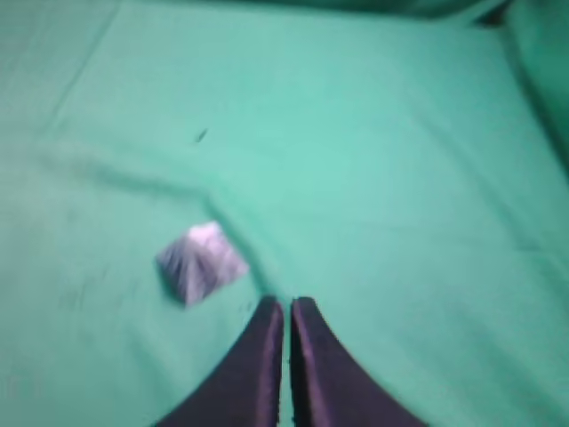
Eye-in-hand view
**Question:** Of pixel (180, 51) and pixel (24, 237), which one is farther from the camera?
**Answer:** Given pixel (24, 237) and pixel (180, 51), the farther one from the lens is pixel (180, 51).

**Question:** I'd like the distance from the camera to pixel (90, 205). I need it in mm.
**Answer:** Measured from the camera, pixel (90, 205) is 383 millimeters away.

**Question:** So how far is pixel (71, 250) from pixel (180, 51)? I need it in mm.
**Answer:** As the crow flies, pixel (71, 250) to pixel (180, 51) is 254 millimeters.

**Question:** For this image, determine the depth of pixel (435, 289). I need it in mm.
**Answer:** Looking through the camera, pixel (435, 289) is about 357 millimeters away.

